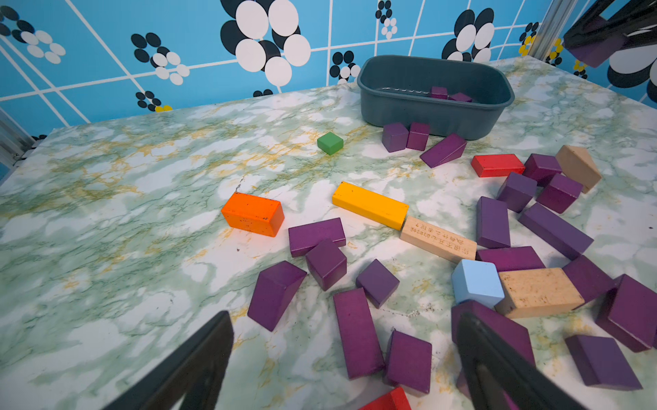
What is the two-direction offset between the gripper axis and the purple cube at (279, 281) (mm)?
To center the purple cube at (279, 281) on the tool axis, the gripper moves 54 millimetres left and 71 millimetres down.
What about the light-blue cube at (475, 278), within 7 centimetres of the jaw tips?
No.
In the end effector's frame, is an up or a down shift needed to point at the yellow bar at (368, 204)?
To aim directly at the yellow bar at (368, 204), the end effector must shift, in its own frame, down.
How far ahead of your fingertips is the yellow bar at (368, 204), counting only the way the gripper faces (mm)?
181 millimetres or so.
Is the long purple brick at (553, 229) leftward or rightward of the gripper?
It's right for the long purple brick at (553, 229).
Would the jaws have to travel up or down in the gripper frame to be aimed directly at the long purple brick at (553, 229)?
The gripper should go down.
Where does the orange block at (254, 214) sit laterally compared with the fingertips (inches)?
Maybe 3.7 inches left.
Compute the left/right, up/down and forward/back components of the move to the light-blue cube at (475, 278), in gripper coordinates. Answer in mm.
You'd move 120 millimetres right, 68 millimetres down and 87 millimetres forward.
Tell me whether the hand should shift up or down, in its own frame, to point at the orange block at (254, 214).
For pointing at the orange block at (254, 214), the required vertical shift in gripper coordinates is down.
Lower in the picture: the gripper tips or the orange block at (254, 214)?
In the picture, the gripper tips appear lower than the orange block at (254, 214).
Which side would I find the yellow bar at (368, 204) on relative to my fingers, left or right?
Confirmed: right.
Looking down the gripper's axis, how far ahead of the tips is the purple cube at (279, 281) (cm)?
Still 8.7 centimetres.
